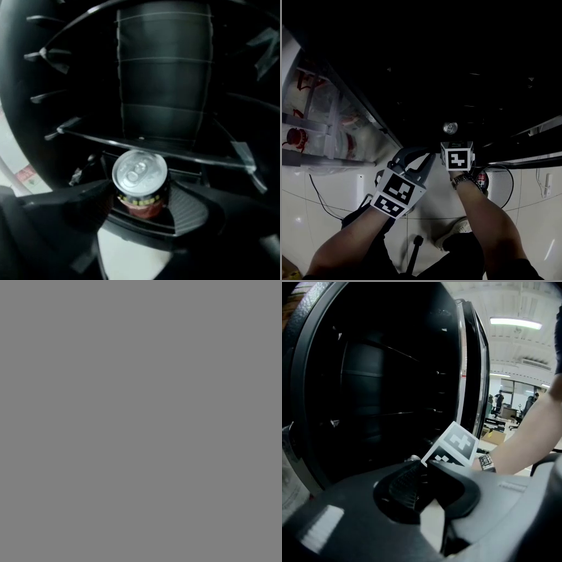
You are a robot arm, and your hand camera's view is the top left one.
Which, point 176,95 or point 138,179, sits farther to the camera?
point 176,95

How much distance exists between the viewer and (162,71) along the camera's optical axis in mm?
241

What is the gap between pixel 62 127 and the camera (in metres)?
0.158

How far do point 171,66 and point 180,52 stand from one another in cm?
5.0

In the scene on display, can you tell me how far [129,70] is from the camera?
0.862ft

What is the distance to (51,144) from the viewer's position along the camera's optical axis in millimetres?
145

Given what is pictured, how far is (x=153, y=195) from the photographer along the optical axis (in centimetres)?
7.7

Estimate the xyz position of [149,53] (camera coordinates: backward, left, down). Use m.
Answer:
(-0.222, -0.027, -0.260)

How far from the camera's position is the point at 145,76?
0.262 meters

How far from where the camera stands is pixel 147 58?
232mm

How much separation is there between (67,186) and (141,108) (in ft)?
1.034

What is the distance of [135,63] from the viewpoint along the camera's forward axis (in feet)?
0.811

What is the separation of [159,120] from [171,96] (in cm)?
9.0

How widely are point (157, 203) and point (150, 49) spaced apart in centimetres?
35.7

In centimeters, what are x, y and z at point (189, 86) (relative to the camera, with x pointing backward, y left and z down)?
(-23.8, -14.7, -15.7)

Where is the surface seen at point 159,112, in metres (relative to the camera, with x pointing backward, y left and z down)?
(-0.303, -0.065, -0.092)

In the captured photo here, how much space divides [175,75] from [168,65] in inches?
1.37

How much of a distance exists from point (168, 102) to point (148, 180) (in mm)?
265

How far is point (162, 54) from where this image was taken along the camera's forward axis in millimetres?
215

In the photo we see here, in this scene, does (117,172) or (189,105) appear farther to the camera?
(189,105)
